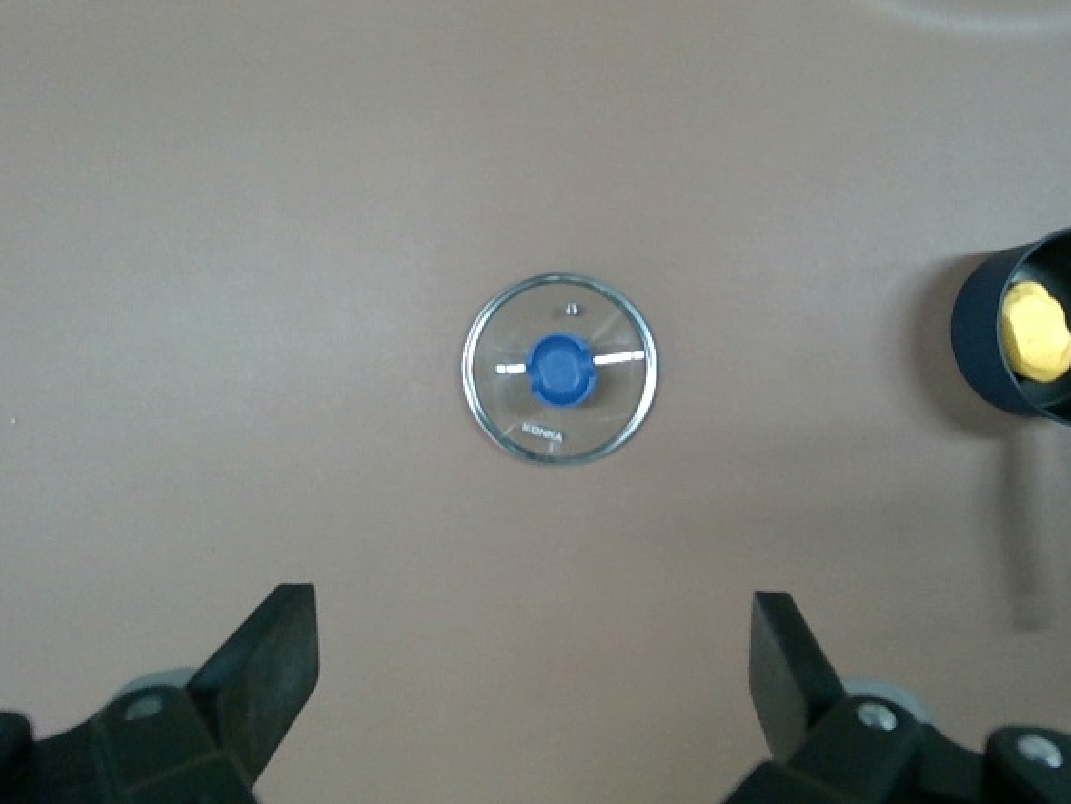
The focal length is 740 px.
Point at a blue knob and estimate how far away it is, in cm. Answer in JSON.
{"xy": [561, 366], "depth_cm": 60.9}
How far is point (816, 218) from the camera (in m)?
0.682
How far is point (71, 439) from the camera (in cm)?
64.6
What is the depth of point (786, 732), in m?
0.125
